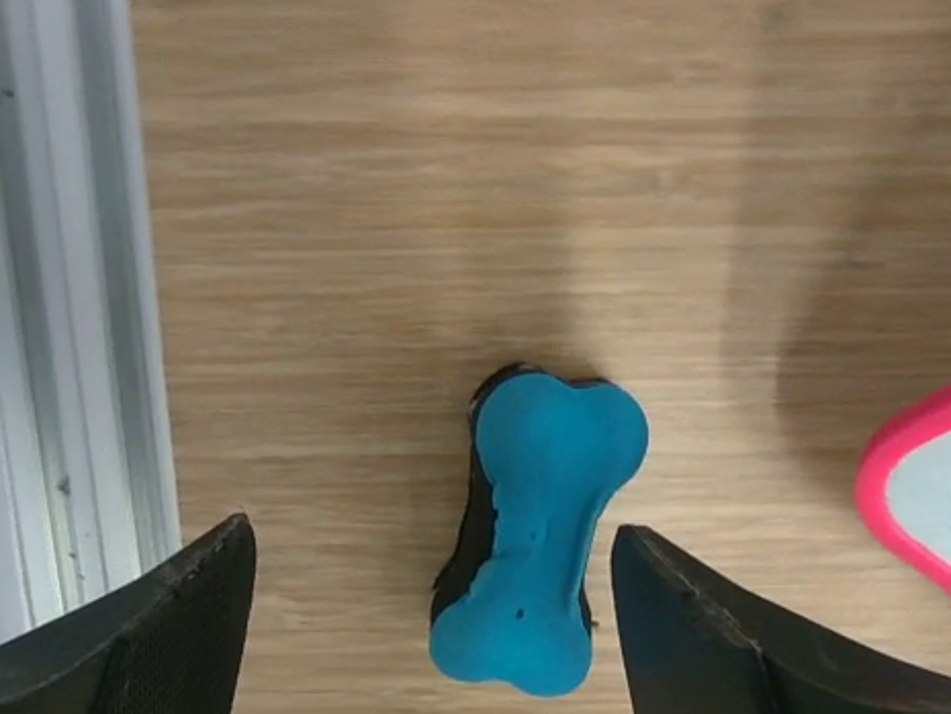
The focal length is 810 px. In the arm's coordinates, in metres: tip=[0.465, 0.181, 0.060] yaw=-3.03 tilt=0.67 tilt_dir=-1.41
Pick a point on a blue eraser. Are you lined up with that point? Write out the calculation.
Blue eraser: pixel (559, 444)
Spot straight below the gripper: (448, 478)
Error right in the picture ≈ 0.024 m
Error up in the picture ≈ 0.012 m
Picture right, in the arm's axes = (cos(yaw), sin(yaw)) = (cos(-3.03), sin(-3.03)) = (-0.994, -0.111)
Picture up, in the arm's axes = (-sin(yaw), cos(yaw)) = (0.111, -0.994)
Move = error right × picture right + error up × picture up = 0.024 × (-0.994, -0.111) + 0.012 × (0.111, -0.994) = (-0.023, -0.015) m
Target = tip + move = (0.465, 0.181) + (-0.023, -0.015) = (0.442, 0.166) m
Distance to move = √((-0.023)² + (-0.015)²) = 0.027 m
Lined up (within 0.02 m)? 0.027 ≥ 0.02, so no
